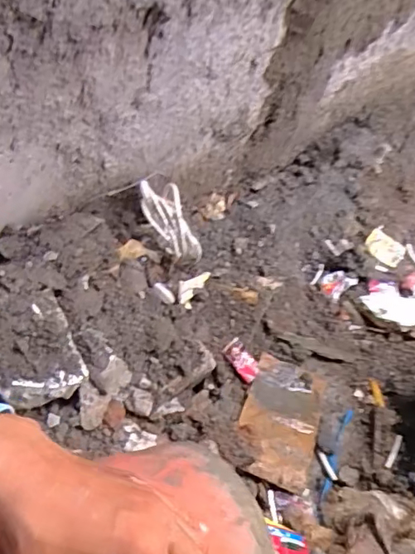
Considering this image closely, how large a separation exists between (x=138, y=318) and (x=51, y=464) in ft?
1.795

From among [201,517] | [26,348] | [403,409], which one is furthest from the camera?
[403,409]

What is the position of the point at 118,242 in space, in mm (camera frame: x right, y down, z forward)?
(-165, -63, 957)

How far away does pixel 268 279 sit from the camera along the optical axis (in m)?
1.181

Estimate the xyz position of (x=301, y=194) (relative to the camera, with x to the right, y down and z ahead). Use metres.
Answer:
(0.237, -0.212, 1.356)

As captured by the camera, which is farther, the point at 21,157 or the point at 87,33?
the point at 21,157

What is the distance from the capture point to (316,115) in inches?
52.65

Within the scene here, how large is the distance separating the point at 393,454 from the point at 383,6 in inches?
37.76

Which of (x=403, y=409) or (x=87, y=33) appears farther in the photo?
(x=403, y=409)

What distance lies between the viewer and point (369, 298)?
1210 millimetres

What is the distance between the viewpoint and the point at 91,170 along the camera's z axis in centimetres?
94.5

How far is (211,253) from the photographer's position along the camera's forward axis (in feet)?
3.919

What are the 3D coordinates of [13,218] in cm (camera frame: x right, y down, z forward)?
(-34.3, -10.3, 90.5)

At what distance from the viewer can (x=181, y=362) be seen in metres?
0.857

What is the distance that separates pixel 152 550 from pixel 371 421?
79.8 centimetres

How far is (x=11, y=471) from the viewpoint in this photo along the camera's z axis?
0.285m

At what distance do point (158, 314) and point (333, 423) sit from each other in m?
0.373

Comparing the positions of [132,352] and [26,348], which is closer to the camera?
[26,348]

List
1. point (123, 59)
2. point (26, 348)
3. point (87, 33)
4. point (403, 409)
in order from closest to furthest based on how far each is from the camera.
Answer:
point (26, 348) → point (87, 33) → point (123, 59) → point (403, 409)

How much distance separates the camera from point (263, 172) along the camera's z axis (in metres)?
1.337

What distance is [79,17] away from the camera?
72.5cm

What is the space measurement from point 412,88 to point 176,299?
42.94 inches

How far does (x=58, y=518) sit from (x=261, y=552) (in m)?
0.199
